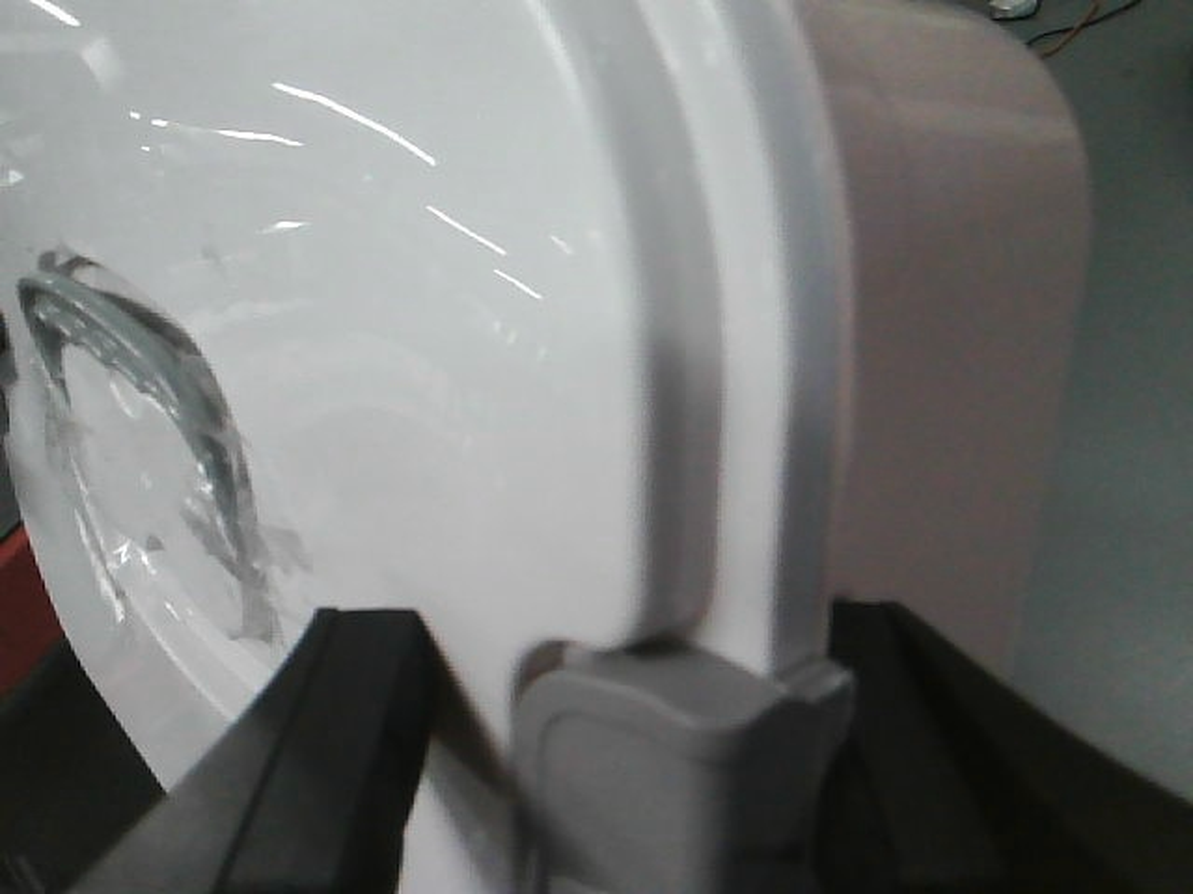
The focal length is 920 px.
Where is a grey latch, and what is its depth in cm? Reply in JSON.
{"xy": [673, 764], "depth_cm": 8.0}
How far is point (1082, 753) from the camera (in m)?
0.080
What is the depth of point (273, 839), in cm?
7.2
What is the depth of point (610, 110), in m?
0.082
